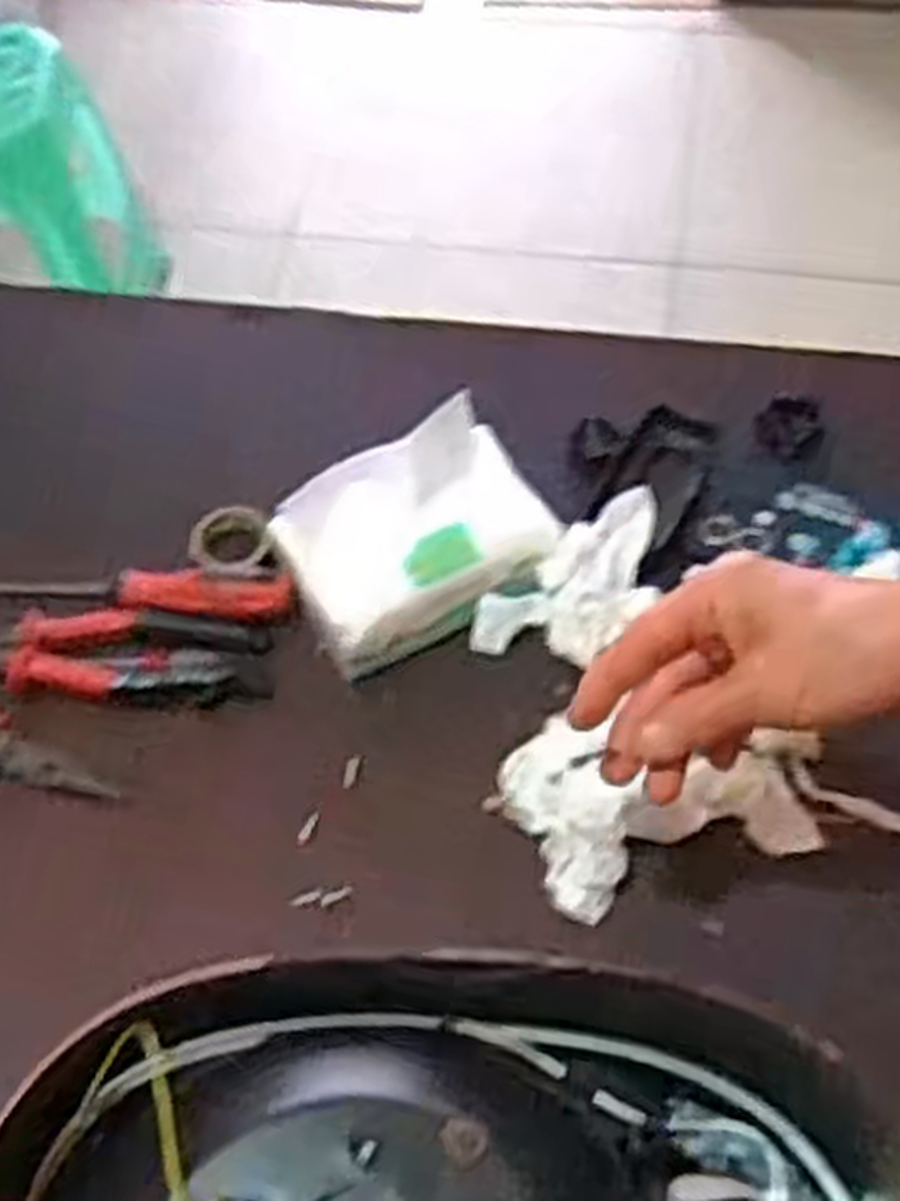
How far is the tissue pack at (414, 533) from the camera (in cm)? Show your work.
Opposite edges: (304, 608), (525, 479)
Actual size ~ 14.3 cm
Apparent size = sqrt((525 - 304)**2 + (608 - 479)**2) = 256 px
Focal length ~ 1350 px
Depth = focal length * actual size / apparent size = 1350 * 14.3 / 256 = 75.4 cm
